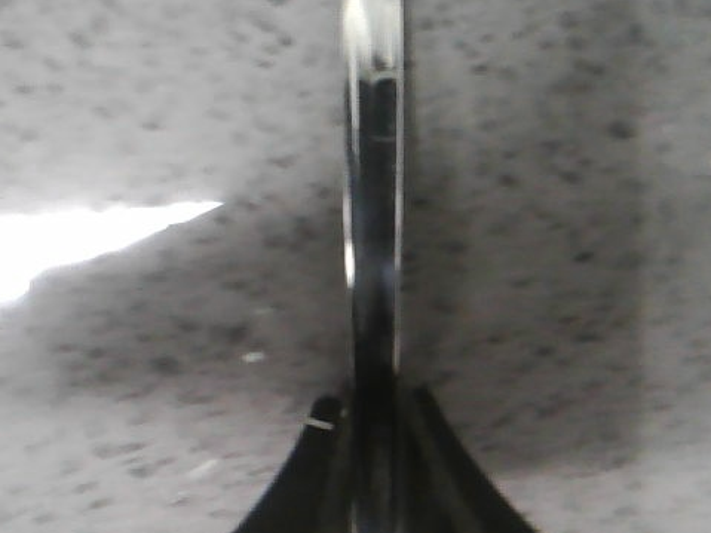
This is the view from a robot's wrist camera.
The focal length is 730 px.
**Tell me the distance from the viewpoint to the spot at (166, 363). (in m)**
Roughly 0.120 m.

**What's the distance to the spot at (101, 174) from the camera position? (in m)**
0.109 m from the camera.

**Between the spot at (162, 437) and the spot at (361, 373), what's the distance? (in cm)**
Approximately 3.6 cm.

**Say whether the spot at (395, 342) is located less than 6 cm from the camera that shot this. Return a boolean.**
false

